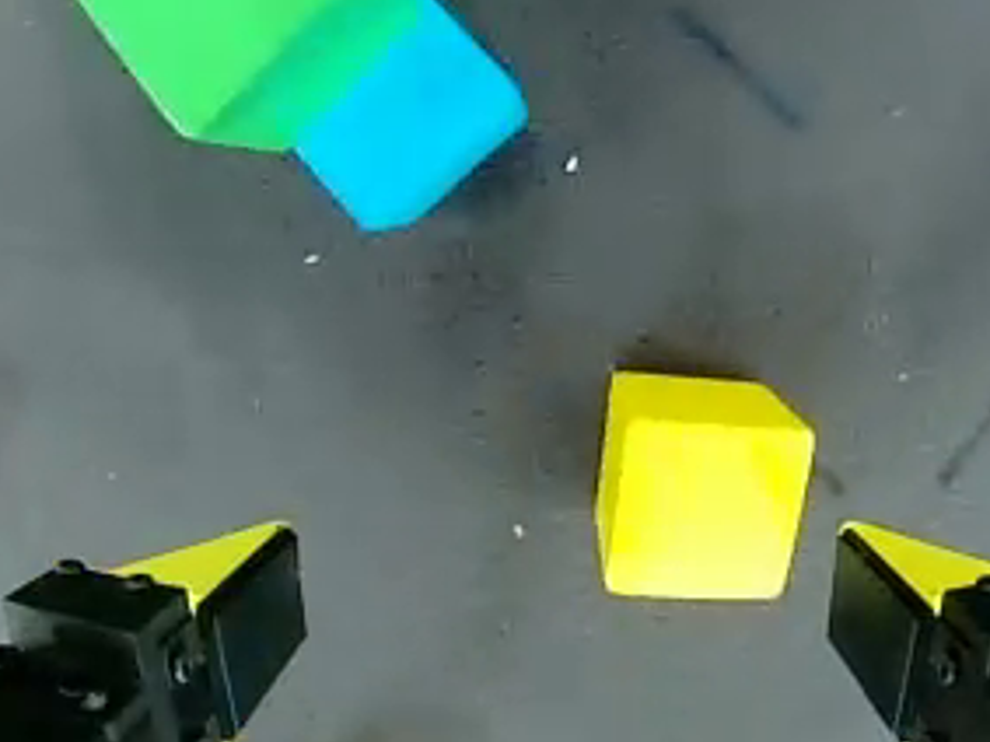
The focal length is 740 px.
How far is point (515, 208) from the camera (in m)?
0.131
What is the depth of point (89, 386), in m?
0.131
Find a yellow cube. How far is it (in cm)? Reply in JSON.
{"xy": [704, 460], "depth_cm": 10.5}
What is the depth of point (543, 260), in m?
0.132
